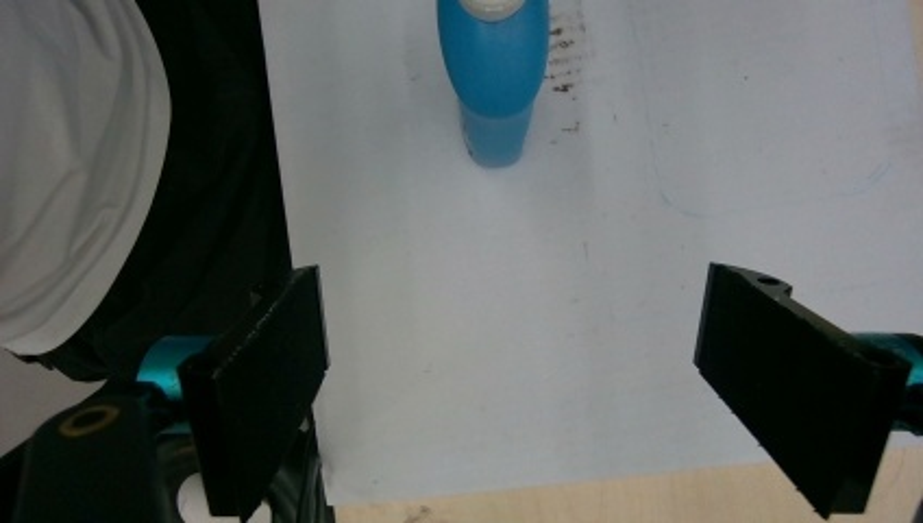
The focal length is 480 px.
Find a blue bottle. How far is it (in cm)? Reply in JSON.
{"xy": [490, 29], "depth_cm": 20.5}
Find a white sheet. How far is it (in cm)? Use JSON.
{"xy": [721, 147], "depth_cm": 36.7}
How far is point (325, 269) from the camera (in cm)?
38.8
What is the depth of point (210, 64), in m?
0.382
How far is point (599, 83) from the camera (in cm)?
37.3
